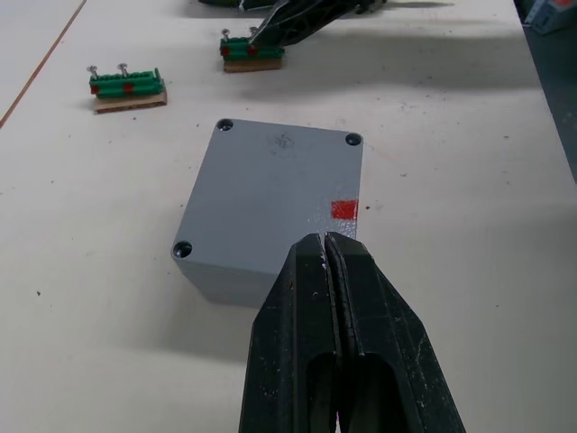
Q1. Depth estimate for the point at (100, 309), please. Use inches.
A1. 7.1

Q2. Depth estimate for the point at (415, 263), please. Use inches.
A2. 7.6

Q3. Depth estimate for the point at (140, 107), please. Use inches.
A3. 10.0

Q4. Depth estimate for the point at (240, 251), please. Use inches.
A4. 5.3

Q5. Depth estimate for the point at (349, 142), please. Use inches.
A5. 6.6

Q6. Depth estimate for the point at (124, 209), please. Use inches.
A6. 8.3

